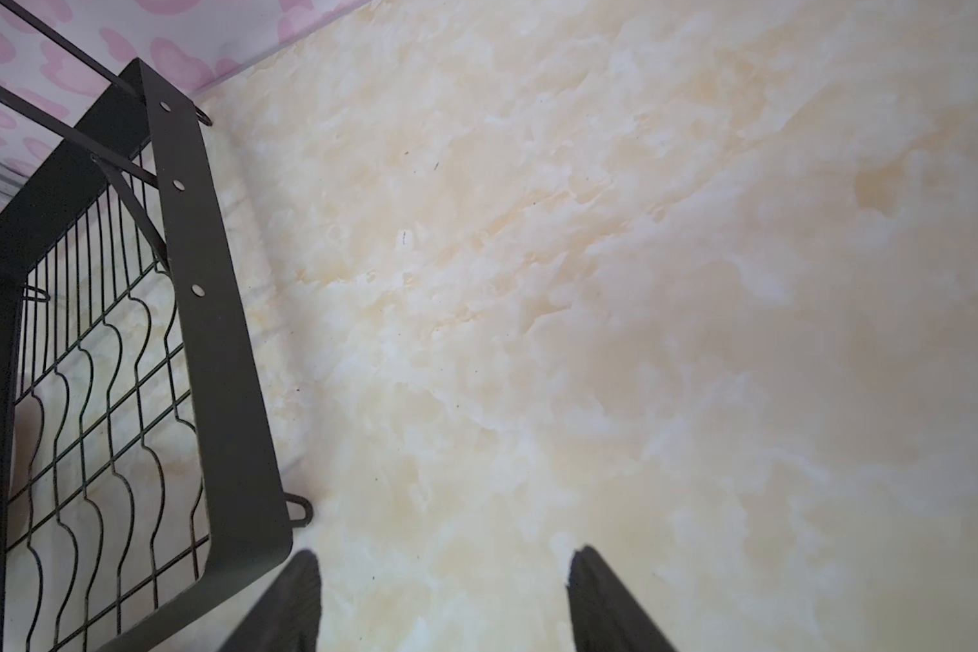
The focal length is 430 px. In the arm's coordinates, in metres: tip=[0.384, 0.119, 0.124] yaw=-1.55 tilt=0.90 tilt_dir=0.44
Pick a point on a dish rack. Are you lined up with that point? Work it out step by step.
Dish rack: at (220, 313)
Spot straight below the gripper: (560, 533)
Offset right in the picture: about -0.187 m
Offset up in the picture: about 0.112 m
Picture right, in the arm's axes = (cos(yaw), sin(yaw)) = (cos(-1.55), sin(-1.55)) = (0.021, -1.000)
Picture up, in the arm's axes = (-sin(yaw), cos(yaw)) = (1.000, 0.021)
Move = offset right * picture right + offset up * picture up = -0.187 * (0.021, -1.000) + 0.112 * (1.000, 0.021) = (0.108, 0.189) m
Target = tip + move = (0.384, 0.119) + (0.108, 0.189) = (0.492, 0.308) m
Length of the move = sqrt(0.108^2 + 0.189^2) = 0.218 m
Lined up (within 0.02 m)? 0.218 >= 0.02, so no
